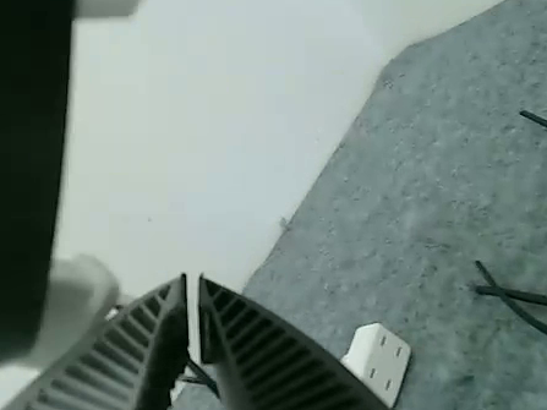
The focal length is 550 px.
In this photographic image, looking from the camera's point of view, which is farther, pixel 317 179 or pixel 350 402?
pixel 317 179

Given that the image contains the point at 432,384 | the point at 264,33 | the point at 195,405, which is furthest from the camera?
the point at 264,33

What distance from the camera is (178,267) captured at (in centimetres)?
55.2

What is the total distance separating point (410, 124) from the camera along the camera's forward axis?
0.59 meters

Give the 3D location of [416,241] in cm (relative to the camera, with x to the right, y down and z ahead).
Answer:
(10.9, 2.8, 43.1)

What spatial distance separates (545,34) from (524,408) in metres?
0.38

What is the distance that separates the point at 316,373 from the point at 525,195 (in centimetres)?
33.0

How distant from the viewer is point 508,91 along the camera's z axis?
0.49m

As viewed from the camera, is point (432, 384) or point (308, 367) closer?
point (308, 367)

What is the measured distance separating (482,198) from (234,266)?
27.1 cm

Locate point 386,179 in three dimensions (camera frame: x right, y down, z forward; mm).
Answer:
(109, -25, 543)

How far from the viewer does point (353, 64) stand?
73.9 centimetres

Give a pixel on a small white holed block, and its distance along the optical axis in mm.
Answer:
(378,356), 328 mm

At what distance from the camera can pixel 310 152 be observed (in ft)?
2.20

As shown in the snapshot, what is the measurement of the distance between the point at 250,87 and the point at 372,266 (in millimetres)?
287

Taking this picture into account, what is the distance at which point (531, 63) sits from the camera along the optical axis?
50.0 centimetres

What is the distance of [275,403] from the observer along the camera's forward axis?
0.286 feet

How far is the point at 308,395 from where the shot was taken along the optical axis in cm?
8.9
